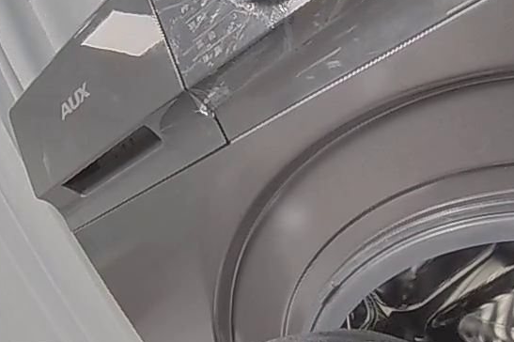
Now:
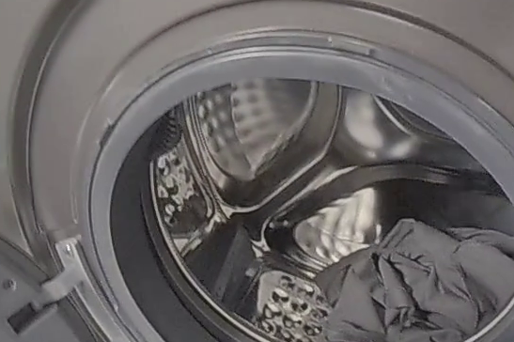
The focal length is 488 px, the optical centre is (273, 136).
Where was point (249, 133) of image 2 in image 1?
hidden
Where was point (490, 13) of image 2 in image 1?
out of view
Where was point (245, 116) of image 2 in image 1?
hidden
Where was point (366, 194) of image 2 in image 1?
out of view
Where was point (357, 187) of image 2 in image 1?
out of view
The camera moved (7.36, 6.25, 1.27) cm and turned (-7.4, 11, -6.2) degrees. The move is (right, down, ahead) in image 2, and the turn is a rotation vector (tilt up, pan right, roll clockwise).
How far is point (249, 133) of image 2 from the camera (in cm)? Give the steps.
In image 1: hidden, so can't triangulate
Depth by eye ≈ 62.1 cm
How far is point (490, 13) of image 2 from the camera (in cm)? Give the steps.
In image 1: out of view, so can't triangulate
Depth by eye ≈ 20.1 cm
